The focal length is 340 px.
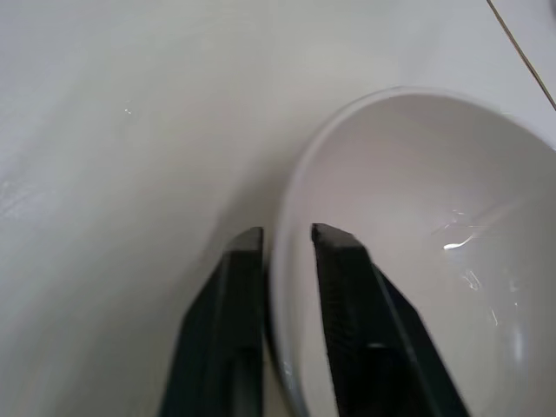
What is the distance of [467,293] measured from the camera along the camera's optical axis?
0.465 feet

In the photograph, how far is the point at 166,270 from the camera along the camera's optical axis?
0.12 meters

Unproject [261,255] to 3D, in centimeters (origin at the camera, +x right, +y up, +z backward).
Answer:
(-0.3, -1.0, -7.4)

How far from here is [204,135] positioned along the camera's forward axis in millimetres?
149

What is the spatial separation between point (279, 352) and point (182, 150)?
0.10 meters

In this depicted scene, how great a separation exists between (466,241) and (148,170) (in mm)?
135

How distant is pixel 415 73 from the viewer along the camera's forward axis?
207 mm

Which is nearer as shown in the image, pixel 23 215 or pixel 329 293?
pixel 329 293

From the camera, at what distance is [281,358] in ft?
0.24

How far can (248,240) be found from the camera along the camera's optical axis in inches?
3.15

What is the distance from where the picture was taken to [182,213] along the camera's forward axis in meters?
0.13

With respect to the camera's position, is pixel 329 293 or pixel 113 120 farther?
pixel 113 120

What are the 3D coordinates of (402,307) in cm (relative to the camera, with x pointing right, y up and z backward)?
(2.6, -2.0, -6.8)

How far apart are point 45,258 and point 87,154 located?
0.140 feet

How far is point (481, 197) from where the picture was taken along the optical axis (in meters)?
0.14

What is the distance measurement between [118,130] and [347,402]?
0.424 ft

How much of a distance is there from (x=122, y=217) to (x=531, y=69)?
0.29 metres

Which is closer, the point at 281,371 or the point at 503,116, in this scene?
the point at 281,371

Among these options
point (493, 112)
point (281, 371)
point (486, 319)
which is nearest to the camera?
point (281, 371)

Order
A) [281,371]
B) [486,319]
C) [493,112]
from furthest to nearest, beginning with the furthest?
[486,319]
[493,112]
[281,371]

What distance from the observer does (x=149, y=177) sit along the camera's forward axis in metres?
0.14

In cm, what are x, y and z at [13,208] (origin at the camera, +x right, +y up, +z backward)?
(-9.2, 0.0, -12.0)

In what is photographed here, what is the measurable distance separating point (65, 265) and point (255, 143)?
0.09 meters
